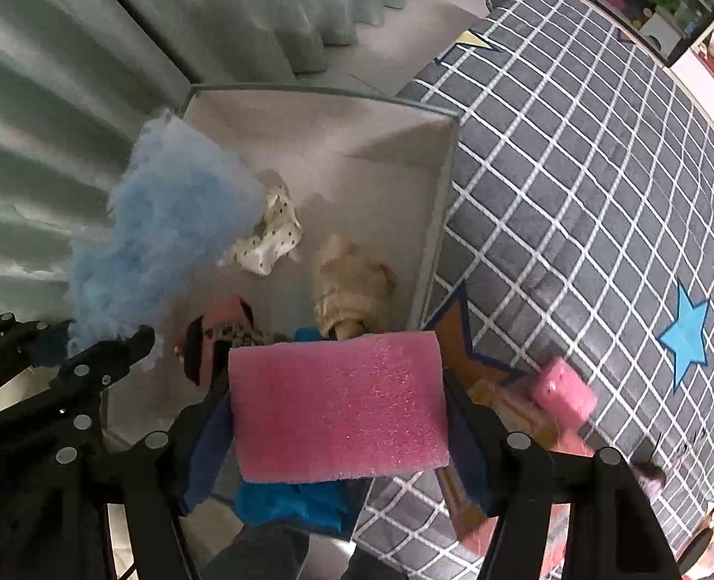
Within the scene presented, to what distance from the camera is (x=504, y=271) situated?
0.282 meters

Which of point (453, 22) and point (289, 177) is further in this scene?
point (453, 22)

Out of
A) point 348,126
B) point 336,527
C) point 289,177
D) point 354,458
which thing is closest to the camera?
point 354,458

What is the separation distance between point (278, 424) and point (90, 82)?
0.684m

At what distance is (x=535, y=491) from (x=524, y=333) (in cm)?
24.9

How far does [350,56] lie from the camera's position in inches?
35.43

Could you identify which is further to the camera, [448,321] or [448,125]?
[448,321]

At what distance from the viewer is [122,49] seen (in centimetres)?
38.2

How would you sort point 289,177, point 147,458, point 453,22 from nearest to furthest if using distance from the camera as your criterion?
point 147,458 < point 289,177 < point 453,22

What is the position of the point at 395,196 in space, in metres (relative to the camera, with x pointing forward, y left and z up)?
(0.285, -0.034, 0.081)

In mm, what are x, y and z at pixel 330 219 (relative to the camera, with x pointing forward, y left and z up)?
(287, 23, 61)

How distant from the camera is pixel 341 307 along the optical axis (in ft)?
0.751

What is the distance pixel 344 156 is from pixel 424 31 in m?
1.007

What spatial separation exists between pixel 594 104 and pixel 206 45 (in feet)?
2.494

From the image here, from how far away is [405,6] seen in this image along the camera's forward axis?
899mm

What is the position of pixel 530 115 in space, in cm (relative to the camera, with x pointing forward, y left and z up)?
(28.7, -18.6, 18.3)

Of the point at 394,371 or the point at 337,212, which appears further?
the point at 337,212

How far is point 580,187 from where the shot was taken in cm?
28.0

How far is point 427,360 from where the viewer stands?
107mm

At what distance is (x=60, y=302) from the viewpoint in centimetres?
69.8

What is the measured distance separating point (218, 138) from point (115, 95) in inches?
18.42

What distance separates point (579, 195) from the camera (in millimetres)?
280

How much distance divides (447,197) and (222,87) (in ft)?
0.617
